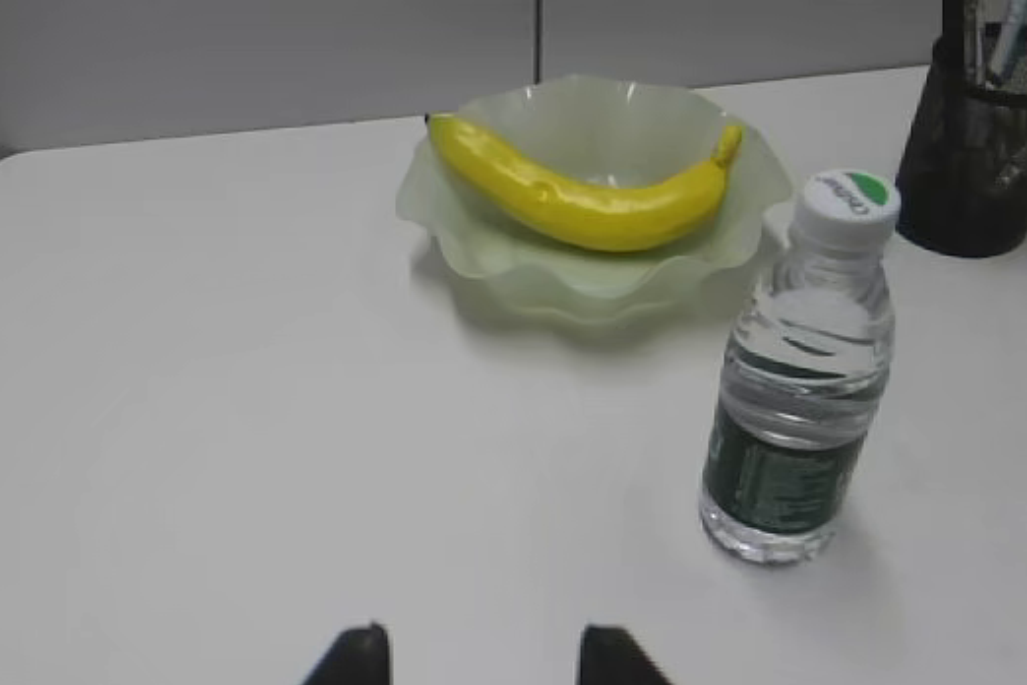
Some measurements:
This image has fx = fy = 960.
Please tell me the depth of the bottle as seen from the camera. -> 340 mm
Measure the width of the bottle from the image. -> 56 mm
